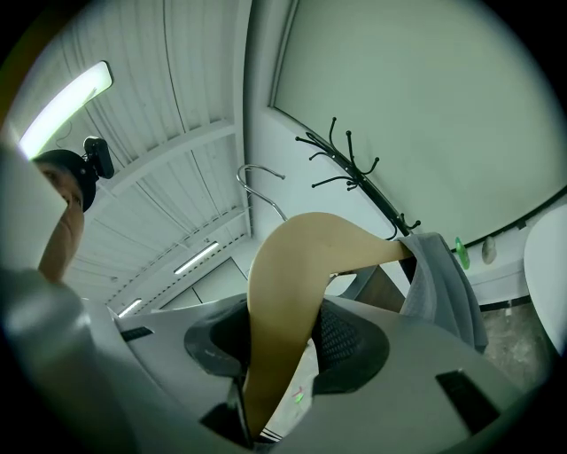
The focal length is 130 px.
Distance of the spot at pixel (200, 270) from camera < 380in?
Yes
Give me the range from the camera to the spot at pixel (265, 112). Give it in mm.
From the viewpoint of this photo, the spot at pixel (265, 112) is 1052mm away.
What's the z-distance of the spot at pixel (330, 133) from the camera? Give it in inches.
The spot at pixel (330, 133) has a depth from the camera of 24.2in.
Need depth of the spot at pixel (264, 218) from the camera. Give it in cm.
From where the picture was taken, the spot at pixel (264, 218) is about 280.1cm away.
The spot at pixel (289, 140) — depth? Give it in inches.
The estimated depth of the spot at pixel (289, 140) from the camera is 40.8in.
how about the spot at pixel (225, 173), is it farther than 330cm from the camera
No
